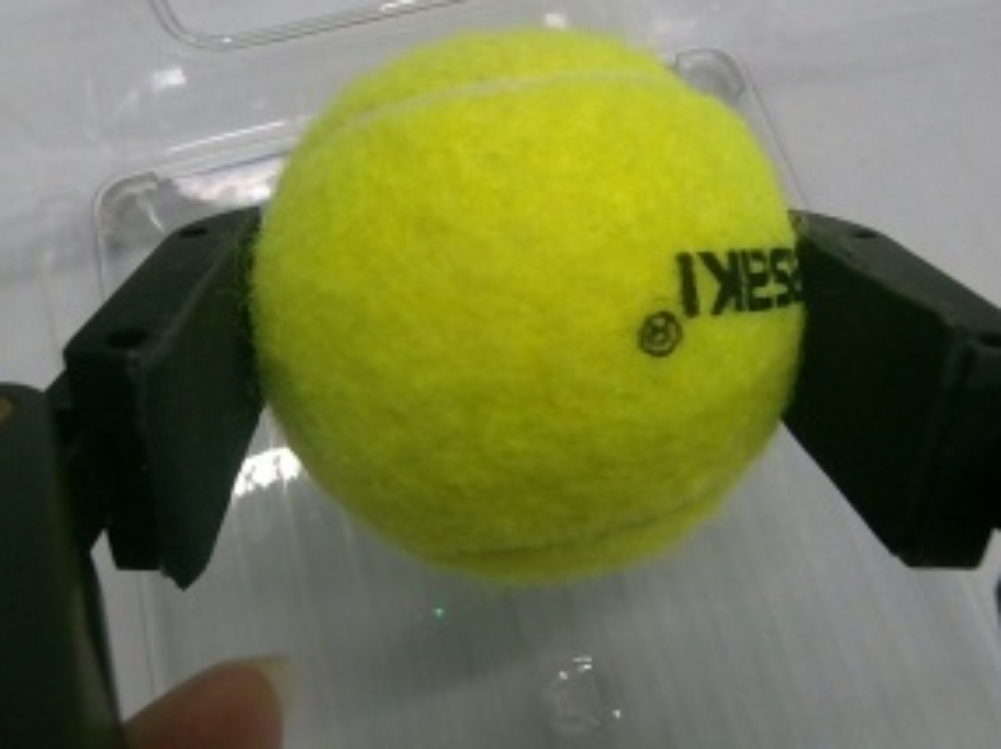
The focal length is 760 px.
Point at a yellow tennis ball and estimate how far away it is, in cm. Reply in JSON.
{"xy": [523, 306], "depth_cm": 7.7}
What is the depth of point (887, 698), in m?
0.136
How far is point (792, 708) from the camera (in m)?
0.135
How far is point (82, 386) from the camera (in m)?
0.073
